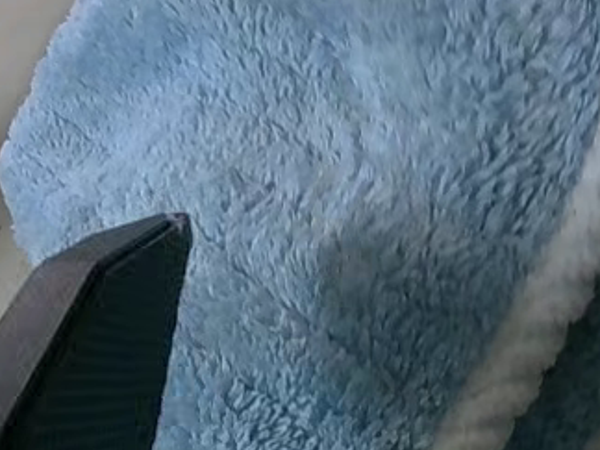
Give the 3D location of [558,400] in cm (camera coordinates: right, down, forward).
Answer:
(3.4, 2.3, 9.5)

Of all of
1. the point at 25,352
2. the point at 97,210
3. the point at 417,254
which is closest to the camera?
the point at 25,352

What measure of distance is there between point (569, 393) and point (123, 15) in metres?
0.117

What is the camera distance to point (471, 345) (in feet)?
0.304

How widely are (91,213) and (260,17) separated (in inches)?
2.20

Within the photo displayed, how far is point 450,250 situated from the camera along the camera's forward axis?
3.73 inches

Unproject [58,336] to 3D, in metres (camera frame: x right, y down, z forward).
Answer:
(-0.022, 0.010, 0.069)

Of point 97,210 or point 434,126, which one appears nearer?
point 434,126

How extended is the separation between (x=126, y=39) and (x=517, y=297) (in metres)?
0.104

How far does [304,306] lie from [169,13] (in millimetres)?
72

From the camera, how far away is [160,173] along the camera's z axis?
144mm

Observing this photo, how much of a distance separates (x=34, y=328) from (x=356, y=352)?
4.4 cm

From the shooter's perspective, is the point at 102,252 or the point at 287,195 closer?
the point at 102,252

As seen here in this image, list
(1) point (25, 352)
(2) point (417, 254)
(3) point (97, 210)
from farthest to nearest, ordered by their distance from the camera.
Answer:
(3) point (97, 210), (2) point (417, 254), (1) point (25, 352)

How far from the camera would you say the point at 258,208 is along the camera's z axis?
0.123m

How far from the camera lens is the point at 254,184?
126mm

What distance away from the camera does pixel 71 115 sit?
0.564 feet

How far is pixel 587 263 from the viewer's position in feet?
0.284

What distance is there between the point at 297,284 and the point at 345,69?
3.5cm

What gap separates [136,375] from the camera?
0.084 meters

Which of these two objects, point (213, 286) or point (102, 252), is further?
point (213, 286)

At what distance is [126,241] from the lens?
85mm

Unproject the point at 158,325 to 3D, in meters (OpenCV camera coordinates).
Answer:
(-0.017, 0.012, 0.091)
